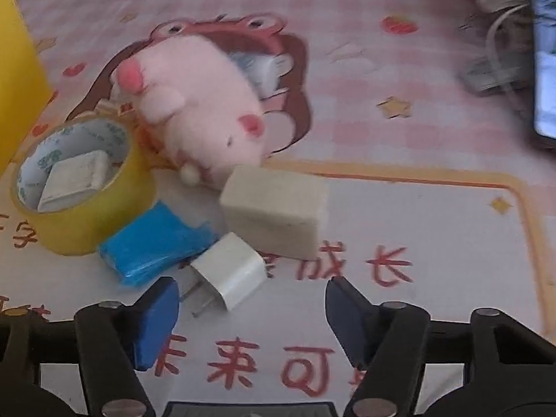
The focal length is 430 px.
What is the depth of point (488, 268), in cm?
21.5
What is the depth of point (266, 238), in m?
0.228
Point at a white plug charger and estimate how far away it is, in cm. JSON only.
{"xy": [230, 270], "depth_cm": 20.8}
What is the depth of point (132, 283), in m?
0.225
